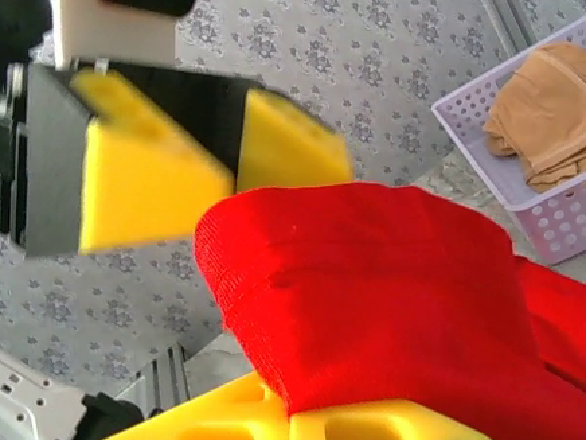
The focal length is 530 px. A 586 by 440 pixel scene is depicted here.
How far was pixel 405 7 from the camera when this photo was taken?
780mm

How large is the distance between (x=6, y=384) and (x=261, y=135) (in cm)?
36.9

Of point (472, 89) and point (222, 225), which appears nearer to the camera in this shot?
point (222, 225)

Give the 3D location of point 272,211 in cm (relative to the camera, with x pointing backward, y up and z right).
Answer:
(-9.5, 0.2, -0.4)

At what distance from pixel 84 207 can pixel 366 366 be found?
8.4 centimetres

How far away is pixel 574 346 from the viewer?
39.6 cm

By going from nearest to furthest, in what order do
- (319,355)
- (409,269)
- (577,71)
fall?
(319,355) < (409,269) < (577,71)

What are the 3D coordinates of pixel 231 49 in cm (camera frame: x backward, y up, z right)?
(-72.4, 24.0, -8.6)

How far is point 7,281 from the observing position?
717 millimetres

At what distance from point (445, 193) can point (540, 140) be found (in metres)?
0.14

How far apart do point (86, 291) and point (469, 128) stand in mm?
596

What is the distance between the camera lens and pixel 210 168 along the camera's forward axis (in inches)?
5.19

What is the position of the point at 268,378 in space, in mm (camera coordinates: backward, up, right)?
(-82, -24, -4)

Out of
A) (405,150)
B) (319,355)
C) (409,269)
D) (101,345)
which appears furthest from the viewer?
(405,150)

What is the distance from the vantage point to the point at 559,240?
0.48 metres

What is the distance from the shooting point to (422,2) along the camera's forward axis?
2.576ft

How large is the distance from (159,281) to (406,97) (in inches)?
18.65

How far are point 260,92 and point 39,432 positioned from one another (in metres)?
0.37

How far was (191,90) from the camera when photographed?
0.682 feet

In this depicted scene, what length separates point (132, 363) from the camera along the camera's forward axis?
80.6 centimetres

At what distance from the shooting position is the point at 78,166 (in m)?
0.13

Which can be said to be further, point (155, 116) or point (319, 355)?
point (155, 116)

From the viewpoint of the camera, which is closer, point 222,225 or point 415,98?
point 222,225
